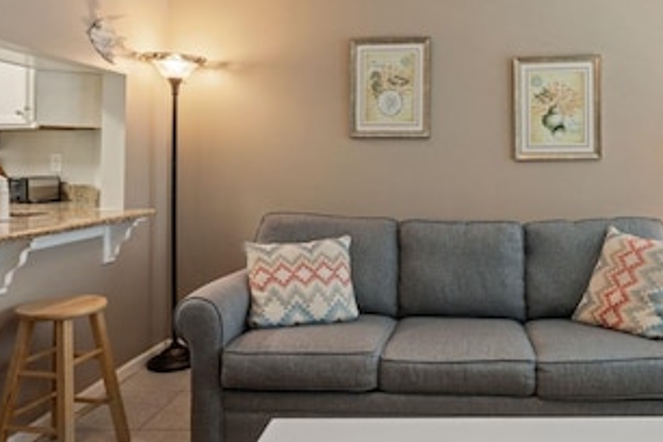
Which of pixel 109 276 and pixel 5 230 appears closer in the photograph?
pixel 5 230

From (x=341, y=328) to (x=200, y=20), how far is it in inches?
84.8

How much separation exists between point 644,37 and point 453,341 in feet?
6.62

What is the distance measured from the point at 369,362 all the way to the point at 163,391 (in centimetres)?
148

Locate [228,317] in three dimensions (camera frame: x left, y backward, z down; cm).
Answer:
(38, -251, 39)

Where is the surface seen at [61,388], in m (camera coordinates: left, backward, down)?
(0.99, -2.51, 0.63)

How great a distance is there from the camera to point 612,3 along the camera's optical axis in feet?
9.33

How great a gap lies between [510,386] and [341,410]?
2.24 ft

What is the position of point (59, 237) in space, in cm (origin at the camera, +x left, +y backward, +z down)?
(114, -282, 5)

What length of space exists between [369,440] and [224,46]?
8.73 ft

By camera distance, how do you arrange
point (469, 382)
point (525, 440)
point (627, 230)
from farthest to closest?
point (627, 230)
point (469, 382)
point (525, 440)

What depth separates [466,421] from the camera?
1.72 m

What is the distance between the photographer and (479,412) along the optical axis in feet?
7.30

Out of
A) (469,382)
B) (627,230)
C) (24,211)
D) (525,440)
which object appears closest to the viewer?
(525,440)

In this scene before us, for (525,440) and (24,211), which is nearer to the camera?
(525,440)

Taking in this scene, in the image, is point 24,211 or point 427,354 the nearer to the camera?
point 427,354

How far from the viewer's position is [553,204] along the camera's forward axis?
3.06 meters

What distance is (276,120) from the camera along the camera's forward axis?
3505 millimetres

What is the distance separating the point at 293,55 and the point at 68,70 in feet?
3.77

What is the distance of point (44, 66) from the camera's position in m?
3.12

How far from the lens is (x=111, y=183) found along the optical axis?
3406 mm

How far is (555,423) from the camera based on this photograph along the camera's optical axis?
165 cm

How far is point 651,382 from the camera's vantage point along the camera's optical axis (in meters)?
2.02
